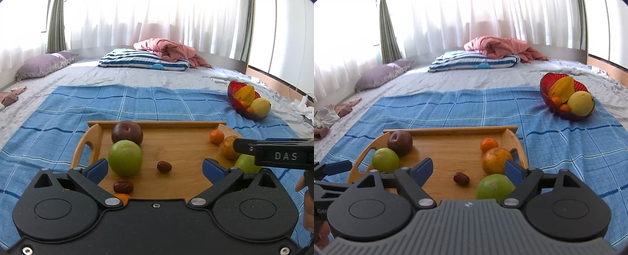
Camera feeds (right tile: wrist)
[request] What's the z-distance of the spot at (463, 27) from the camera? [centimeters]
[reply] Maybe 133.4 centimeters.
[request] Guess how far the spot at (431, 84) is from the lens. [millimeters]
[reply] Roughly 826 millimeters.
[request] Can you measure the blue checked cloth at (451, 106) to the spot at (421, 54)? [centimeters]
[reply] Around 137.7 centimeters, point to point.
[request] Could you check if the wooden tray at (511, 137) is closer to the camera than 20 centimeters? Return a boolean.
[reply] false
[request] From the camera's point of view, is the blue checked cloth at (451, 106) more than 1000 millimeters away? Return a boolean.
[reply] false
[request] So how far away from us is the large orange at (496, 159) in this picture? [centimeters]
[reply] The camera is 22.8 centimeters from the large orange at (496, 159).
